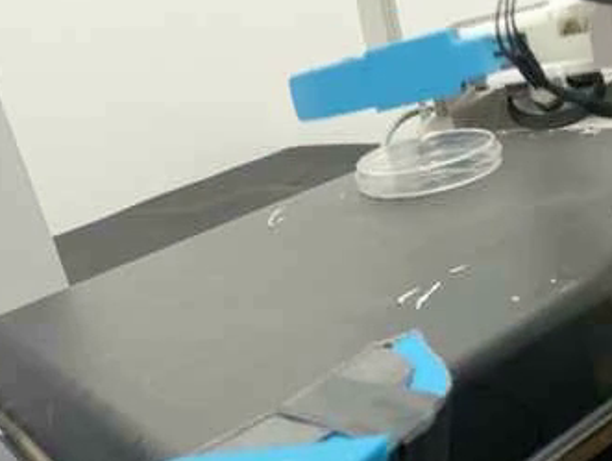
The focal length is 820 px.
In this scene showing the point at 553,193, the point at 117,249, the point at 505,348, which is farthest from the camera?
the point at 117,249

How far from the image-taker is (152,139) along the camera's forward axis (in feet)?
3.936

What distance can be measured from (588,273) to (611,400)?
0.151ft

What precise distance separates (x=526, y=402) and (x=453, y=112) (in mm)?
444

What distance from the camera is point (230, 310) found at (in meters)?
0.351

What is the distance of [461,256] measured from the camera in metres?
0.348

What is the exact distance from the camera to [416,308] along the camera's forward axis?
0.306 meters

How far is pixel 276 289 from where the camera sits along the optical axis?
0.363 meters

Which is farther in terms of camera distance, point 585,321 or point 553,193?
point 553,193

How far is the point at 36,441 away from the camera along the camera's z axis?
1.192ft

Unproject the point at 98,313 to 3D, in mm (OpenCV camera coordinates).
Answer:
(-98, 40, 389)

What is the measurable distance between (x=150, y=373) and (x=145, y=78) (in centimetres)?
93.0

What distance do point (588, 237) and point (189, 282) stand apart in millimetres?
185

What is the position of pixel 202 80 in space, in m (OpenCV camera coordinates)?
(-0.154, -0.222, 1.240)

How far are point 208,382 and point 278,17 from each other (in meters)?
1.042

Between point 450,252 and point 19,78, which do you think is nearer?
point 450,252

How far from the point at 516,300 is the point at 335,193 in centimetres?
22.1

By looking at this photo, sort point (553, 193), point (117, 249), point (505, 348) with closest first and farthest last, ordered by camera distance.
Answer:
point (505, 348), point (553, 193), point (117, 249)

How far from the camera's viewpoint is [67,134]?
1.119m

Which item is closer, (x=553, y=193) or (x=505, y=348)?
(x=505, y=348)

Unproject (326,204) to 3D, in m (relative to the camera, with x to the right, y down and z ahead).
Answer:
(0.012, -0.015, 0.483)

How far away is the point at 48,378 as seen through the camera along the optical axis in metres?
0.338

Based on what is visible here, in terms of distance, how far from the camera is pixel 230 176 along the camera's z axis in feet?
4.025
